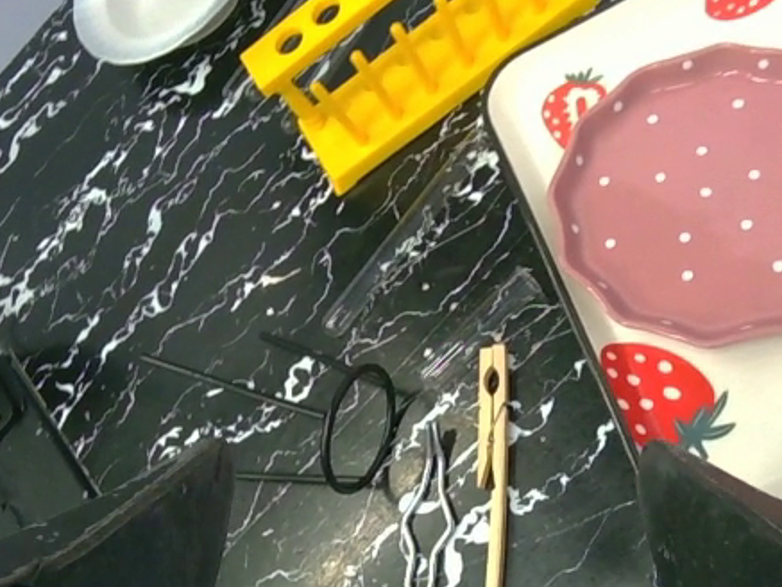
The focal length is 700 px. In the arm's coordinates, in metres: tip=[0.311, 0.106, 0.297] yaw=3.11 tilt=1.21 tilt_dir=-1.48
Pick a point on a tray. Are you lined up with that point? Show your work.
Tray: at (779, 419)
Spot straight below the gripper: (595, 541)
Offset right in the picture ≈ 0.107 m
Offset up in the picture ≈ 0.062 m
Picture right, in the arm's axes = (cos(yaw), sin(yaw)) = (cos(3.11), sin(3.11)) = (-1.000, 0.032)
Picture up, in the arm's axes = (-sin(yaw), cos(yaw)) = (-0.032, -1.000)
Move = offset right × picture right + offset up × picture up = 0.107 × (-1.000, 0.032) + 0.062 × (-0.032, -1.000) = (-0.109, -0.059) m
Target = tip + move = (0.311, 0.106) + (-0.109, -0.059) = (0.202, 0.047) m
Distance to move = √((-0.109)² + (-0.059)²) = 0.124 m
Lined up (within 0.02 m)? 0.124 ≥ 0.02, so no
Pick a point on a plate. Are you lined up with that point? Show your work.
Plate: at (727, 194)
Spot straight below the gripper: (595, 541)
Offset right in the picture ≈ 0.097 m
Offset up in the picture ≈ 0.200 m
Picture right, in the arm's axes = (cos(yaw), sin(yaw)) = (cos(3.11), sin(3.11)) = (-1.000, 0.032)
Picture up, in the arm's axes = (-sin(yaw), cos(yaw)) = (-0.032, -1.000)
Move = offset right × picture right + offset up × picture up = 0.097 × (-1.000, 0.032) + 0.200 × (-0.032, -1.000) = (-0.103, -0.197) m
Target = tip + move = (0.311, 0.106) + (-0.103, -0.197) = (0.208, -0.091) m
Distance to move = √((-0.103)² + (-0.197)²) = 0.222 m
Lined up (within 0.02 m)? 0.222 ≥ 0.02, so no
